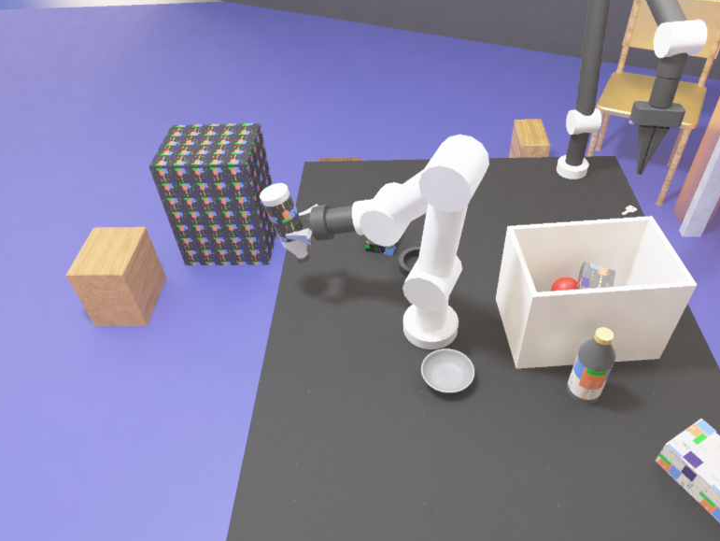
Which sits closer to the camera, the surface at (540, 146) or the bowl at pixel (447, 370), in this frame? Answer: bowl at pixel (447, 370)
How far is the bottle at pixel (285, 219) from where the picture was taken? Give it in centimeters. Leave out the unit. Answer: 122
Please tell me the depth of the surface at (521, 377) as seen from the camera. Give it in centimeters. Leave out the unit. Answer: 118
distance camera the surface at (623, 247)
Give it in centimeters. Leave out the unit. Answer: 123
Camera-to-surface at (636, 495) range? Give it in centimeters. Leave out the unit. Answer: 99
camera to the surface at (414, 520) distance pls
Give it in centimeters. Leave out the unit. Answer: 98
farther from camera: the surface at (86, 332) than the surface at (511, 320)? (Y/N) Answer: Y
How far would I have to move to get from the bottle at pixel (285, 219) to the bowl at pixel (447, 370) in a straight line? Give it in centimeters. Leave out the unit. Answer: 47
